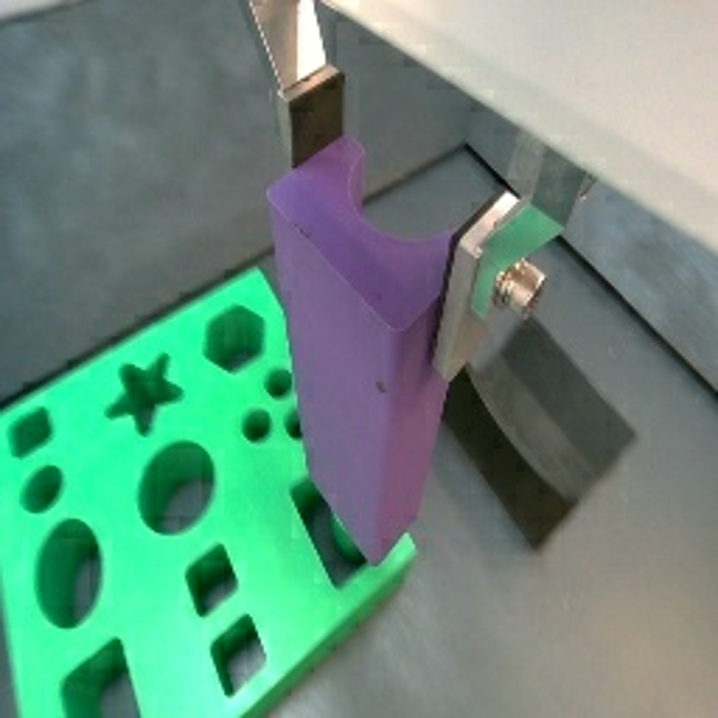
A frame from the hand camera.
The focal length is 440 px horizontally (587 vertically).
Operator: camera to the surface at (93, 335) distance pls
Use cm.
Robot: 40.3
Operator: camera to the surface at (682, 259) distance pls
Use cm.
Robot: 42.2
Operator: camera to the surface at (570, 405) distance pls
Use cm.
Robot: 37.8
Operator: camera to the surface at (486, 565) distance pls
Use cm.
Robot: 33.5
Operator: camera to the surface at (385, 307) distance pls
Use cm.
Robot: 12.5
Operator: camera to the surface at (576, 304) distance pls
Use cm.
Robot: 45.7
